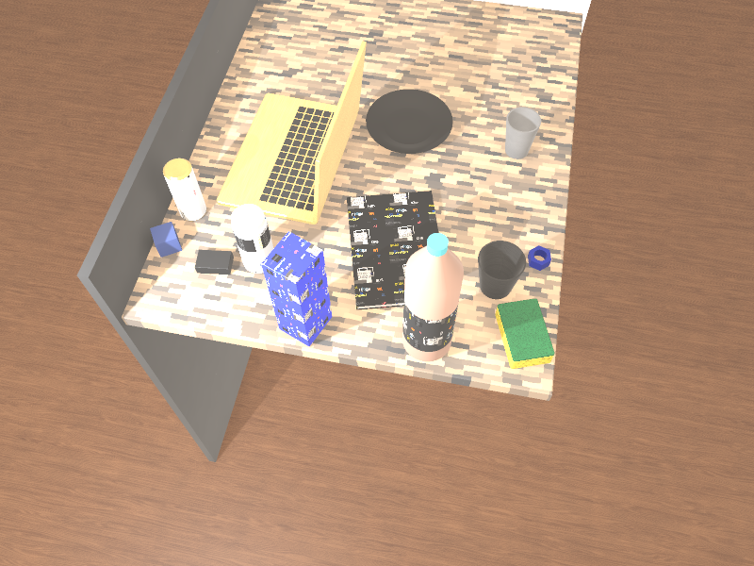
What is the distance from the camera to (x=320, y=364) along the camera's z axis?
219.6cm

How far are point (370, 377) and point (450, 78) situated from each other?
37.50 inches

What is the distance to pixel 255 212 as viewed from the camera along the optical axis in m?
1.247

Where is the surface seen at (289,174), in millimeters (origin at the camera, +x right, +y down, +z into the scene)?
(-178, -220, 1458)

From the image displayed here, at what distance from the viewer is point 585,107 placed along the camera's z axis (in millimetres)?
2732

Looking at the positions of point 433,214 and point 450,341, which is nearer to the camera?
point 450,341

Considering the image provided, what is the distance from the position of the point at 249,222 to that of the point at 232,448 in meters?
1.031

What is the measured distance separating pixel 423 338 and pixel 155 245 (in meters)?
0.541

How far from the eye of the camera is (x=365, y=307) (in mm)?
1311

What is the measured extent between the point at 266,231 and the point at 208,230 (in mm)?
195

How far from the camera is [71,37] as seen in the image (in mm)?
2963

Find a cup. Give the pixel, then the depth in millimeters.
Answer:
(499,266), 1330 millimeters

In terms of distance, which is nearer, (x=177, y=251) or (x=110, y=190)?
(x=177, y=251)

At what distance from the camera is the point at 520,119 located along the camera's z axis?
1462 millimetres

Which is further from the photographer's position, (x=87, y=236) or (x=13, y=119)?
(x=13, y=119)

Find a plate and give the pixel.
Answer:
(409, 121)

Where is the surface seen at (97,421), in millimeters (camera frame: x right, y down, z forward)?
(-825, 408, 2111)

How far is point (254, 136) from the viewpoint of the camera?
1.513m

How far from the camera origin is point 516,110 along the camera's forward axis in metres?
1.442
